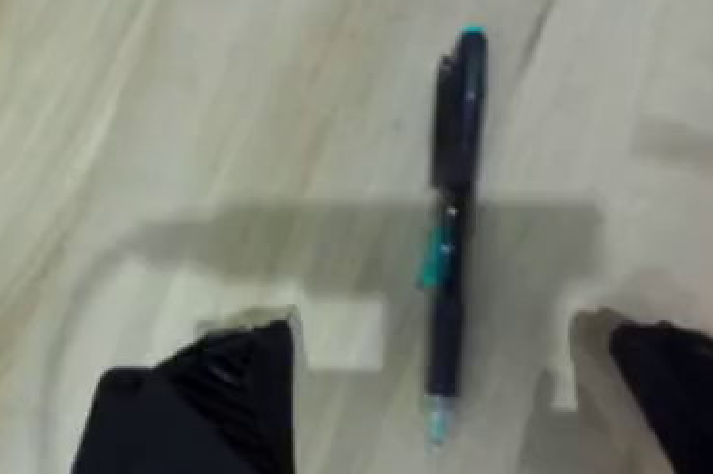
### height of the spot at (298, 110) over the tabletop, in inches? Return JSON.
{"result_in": 0.0}

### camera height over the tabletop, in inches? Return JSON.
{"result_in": 10.1}

